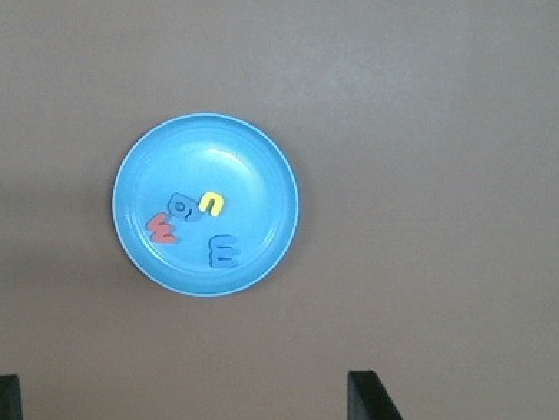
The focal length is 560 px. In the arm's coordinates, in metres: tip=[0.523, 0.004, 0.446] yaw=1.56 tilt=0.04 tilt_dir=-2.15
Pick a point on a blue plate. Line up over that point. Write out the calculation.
Blue plate: at (207, 205)
Where the gripper would land: (221, 194)
Error right in the image ~ -0.016 m
Error up in the image ~ -0.013 m
Image right, in the arm's axes = (cos(yaw), sin(yaw)) = (cos(1.56), sin(1.56)) = (0.011, 1.000)
Image up, in the arm's axes = (-sin(yaw), cos(yaw)) = (-1.000, 0.011)
Move = error right * image right + error up * image up = -0.016 * (0.011, 1.000) + (-0.013) * (-1.000, 0.011) = (0.013, -0.016) m
Goal = tip + move = (0.523, 0.004) + (0.013, -0.016) = (0.536, -0.012) m
Distance to move = sqrt(0.013**2 + (-0.016)**2) = 0.021 m
Lined up before the move (within 0.02 m)? 0.021 >= 0.02, so no
